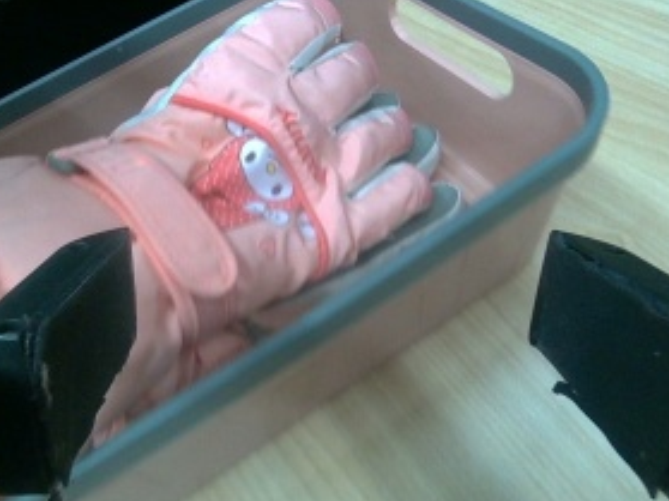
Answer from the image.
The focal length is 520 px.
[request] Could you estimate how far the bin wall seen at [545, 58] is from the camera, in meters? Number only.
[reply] 0.203
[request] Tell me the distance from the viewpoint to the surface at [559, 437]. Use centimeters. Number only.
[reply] 20.8
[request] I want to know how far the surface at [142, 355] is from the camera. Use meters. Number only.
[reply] 0.142
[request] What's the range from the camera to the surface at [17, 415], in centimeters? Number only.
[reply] 6.1
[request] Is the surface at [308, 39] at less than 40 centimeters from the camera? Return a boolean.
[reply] True
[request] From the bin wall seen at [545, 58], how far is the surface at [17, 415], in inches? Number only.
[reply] 8.1
